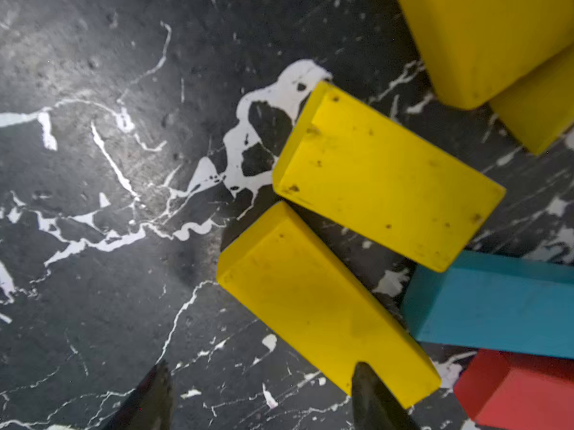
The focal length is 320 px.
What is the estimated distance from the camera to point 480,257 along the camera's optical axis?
0.117 meters

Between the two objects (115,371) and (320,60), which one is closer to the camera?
(320,60)

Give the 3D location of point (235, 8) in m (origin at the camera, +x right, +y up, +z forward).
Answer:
(-0.014, 0.051, 0.081)

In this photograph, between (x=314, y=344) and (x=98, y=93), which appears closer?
(x=98, y=93)

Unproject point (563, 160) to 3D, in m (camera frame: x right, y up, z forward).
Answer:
(0.090, 0.017, 0.112)

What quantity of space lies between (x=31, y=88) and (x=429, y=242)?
12.1 centimetres

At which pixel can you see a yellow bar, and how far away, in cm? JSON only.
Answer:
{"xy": [314, 299], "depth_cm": 10.5}

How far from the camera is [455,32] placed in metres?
0.076

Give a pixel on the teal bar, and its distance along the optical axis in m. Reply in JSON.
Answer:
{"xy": [538, 303], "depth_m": 0.116}

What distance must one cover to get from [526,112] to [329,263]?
0.065 meters

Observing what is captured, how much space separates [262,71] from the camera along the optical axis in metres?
0.089

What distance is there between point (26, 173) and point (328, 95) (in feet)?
0.302

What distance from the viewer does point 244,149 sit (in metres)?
0.097

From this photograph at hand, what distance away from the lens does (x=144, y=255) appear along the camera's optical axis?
0.356ft

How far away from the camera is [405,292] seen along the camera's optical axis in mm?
127

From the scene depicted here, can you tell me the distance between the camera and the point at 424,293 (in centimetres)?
11.6

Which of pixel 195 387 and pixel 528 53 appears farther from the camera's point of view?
pixel 195 387

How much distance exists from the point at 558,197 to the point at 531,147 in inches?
1.13

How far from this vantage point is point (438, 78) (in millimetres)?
88
